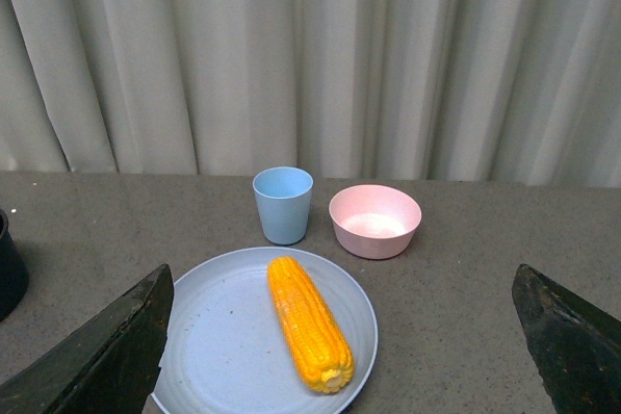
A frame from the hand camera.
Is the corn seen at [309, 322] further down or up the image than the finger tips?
down

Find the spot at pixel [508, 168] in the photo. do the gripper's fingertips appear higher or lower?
lower

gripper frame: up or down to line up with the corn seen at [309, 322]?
down

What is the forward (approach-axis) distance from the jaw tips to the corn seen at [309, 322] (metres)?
0.187 metres

